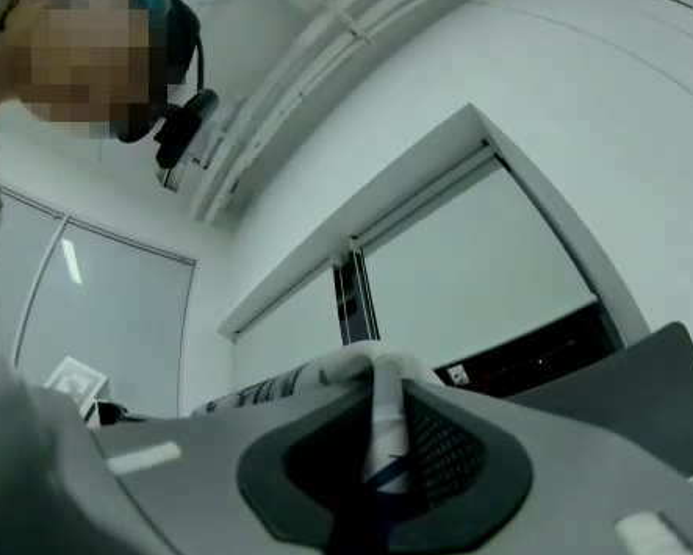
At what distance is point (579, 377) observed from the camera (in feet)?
0.722

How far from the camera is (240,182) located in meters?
2.377

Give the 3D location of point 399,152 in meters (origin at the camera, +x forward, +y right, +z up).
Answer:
(0.749, 0.175, 0.441)

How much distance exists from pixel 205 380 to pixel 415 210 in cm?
180.9

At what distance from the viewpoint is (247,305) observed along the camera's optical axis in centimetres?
153.4

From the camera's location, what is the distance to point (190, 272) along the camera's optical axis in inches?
75.17

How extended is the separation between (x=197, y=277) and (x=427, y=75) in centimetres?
213.6

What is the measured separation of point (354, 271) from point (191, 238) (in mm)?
1776

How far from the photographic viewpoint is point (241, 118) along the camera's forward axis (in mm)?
1401

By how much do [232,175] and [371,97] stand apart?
1.276m

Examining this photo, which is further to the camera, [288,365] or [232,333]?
[232,333]

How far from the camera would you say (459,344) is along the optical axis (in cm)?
62.7

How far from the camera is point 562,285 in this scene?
1.469 feet

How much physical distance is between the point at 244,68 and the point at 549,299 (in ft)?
9.042

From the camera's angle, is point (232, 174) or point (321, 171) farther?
point (232, 174)

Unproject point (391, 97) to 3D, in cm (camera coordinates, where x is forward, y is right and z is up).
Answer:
(91.7, 18.0, 83.9)

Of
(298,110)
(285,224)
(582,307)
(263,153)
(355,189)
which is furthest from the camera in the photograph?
(263,153)

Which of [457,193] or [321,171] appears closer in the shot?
[457,193]

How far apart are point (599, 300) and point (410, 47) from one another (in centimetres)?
153.7

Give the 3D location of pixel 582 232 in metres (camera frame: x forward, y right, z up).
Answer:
(0.328, 0.475, 0.091)

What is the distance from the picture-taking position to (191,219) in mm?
2092

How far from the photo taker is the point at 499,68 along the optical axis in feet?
1.685

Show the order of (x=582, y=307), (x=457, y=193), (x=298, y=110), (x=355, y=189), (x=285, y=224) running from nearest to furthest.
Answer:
(x=582, y=307) → (x=457, y=193) → (x=355, y=189) → (x=285, y=224) → (x=298, y=110)
